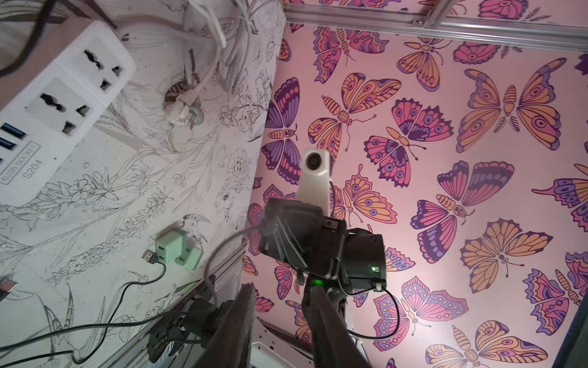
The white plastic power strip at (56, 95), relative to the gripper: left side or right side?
Left

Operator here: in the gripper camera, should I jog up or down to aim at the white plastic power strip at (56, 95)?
Up

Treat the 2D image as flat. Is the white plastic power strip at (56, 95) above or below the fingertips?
Above

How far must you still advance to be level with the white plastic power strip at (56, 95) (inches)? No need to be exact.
Around 5 inches

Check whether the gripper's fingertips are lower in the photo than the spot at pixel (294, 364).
No

